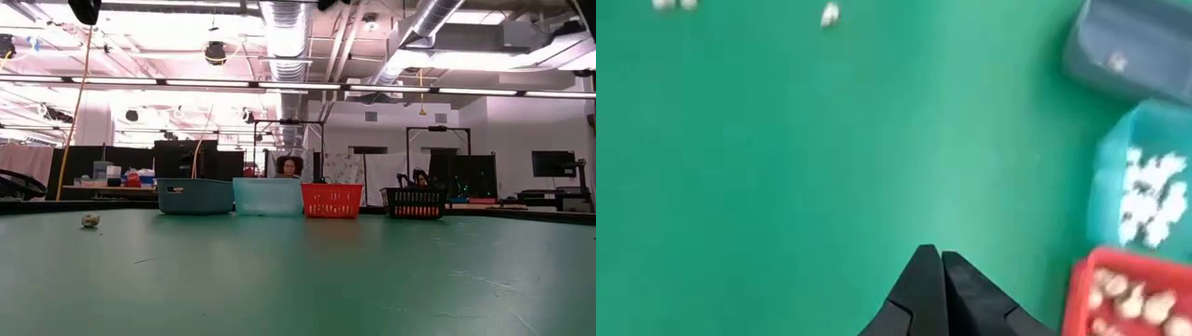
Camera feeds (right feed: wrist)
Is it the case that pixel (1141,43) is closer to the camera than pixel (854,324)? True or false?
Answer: False.
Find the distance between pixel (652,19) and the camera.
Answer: About 0.415 m.
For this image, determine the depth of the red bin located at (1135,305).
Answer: About 0.373 m.
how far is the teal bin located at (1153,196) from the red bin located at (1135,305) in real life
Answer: About 0.105 m.
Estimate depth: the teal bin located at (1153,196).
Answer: About 0.404 m.
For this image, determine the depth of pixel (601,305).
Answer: About 0.361 m.
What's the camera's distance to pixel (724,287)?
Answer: About 0.370 m.
